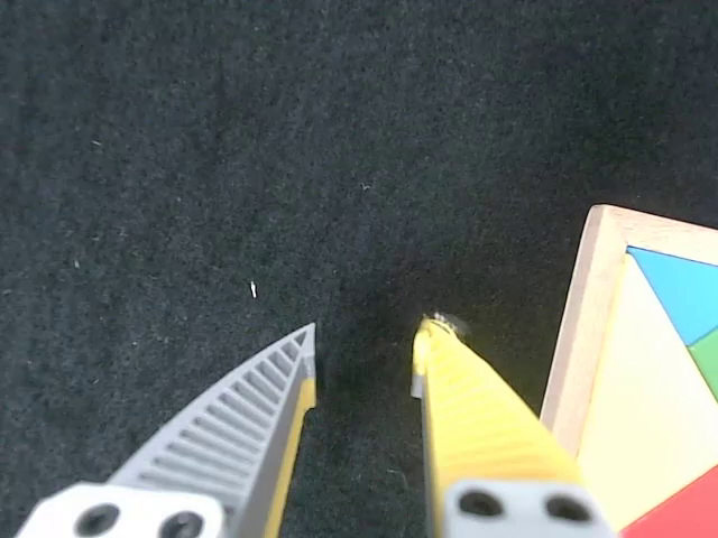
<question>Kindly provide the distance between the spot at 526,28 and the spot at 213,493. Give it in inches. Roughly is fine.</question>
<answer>The straight-line distance between the spot at 526,28 and the spot at 213,493 is 6 inches.</answer>
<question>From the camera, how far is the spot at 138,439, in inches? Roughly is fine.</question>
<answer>The spot at 138,439 lies at roughly 6 inches from the camera.</answer>
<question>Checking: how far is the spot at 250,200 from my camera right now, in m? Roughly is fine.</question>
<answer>The spot at 250,200 is at a depth of 0.14 metres.</answer>
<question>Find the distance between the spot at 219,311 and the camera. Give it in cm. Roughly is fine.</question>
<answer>The depth of the spot at 219,311 is 14 centimetres.</answer>
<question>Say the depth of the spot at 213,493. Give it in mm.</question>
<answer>Seen from the camera, the spot at 213,493 lies at a depth of 80 millimetres.</answer>
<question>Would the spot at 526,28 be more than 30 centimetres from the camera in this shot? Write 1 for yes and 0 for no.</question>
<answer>0</answer>
